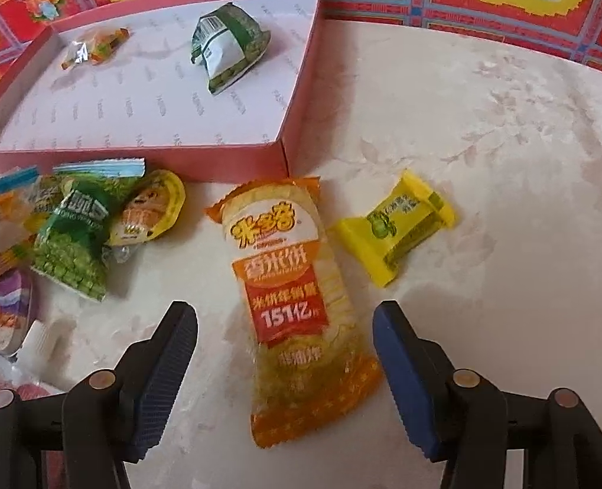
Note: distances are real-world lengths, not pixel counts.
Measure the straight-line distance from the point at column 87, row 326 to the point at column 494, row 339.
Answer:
180 millimetres.
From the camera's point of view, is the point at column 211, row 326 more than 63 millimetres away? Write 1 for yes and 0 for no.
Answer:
1
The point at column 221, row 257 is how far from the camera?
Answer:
158 millimetres.
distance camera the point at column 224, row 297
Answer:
150 millimetres.
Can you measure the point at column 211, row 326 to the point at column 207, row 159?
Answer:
73 millimetres.
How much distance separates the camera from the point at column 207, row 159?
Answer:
155 millimetres.
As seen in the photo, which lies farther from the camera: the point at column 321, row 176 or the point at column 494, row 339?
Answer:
The point at column 321, row 176.
